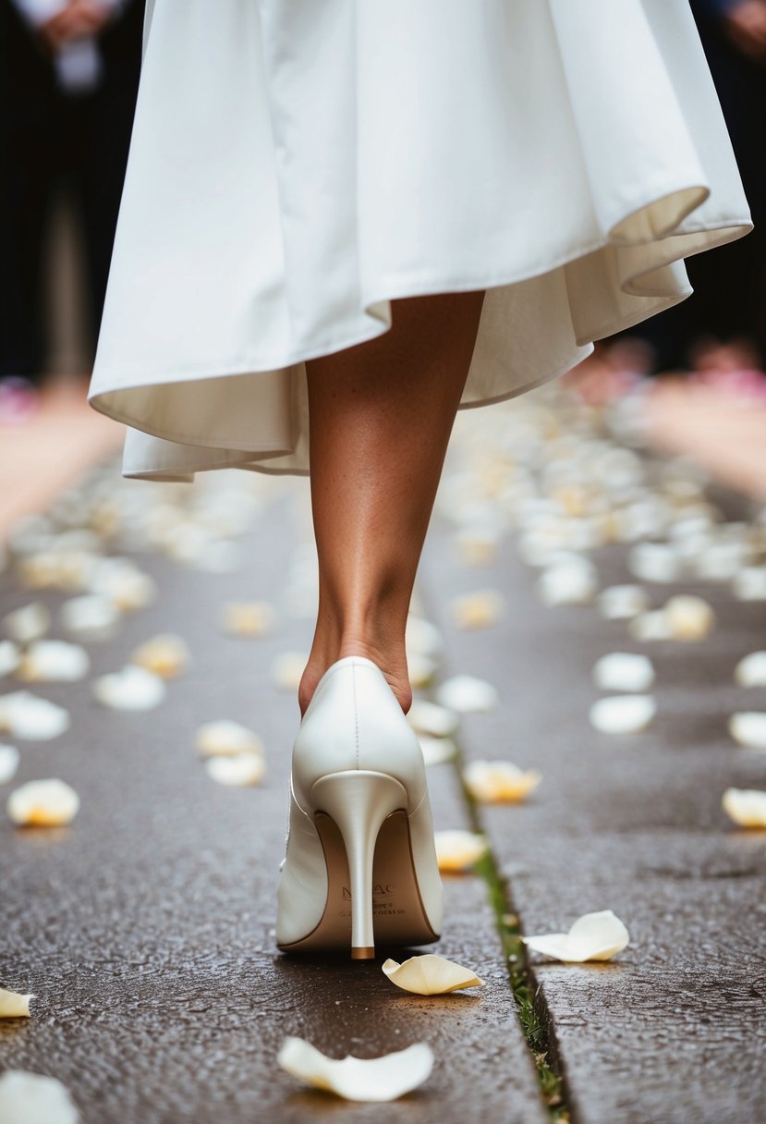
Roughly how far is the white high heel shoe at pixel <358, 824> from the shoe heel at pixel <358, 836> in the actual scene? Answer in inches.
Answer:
Taking depth into account, the white high heel shoe at pixel <358, 824> and the shoe heel at pixel <358, 836> are 0.2 in apart.
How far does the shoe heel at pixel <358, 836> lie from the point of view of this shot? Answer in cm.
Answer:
The depth of the shoe heel at pixel <358, 836> is 105.5 cm.
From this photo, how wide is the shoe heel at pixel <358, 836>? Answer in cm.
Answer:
The real width of the shoe heel at pixel <358, 836> is roughly 3.3 cm.
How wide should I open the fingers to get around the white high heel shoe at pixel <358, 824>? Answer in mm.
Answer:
The white high heel shoe at pixel <358, 824> is approximately 68 mm in width.
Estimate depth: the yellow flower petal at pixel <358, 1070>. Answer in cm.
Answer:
In camera coordinates, the yellow flower petal at pixel <358, 1070> has a depth of 96.9 cm.
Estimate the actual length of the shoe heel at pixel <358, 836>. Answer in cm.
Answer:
In the real world, the longest dimension of the shoe heel at pixel <358, 836> is about 8.9 cm.
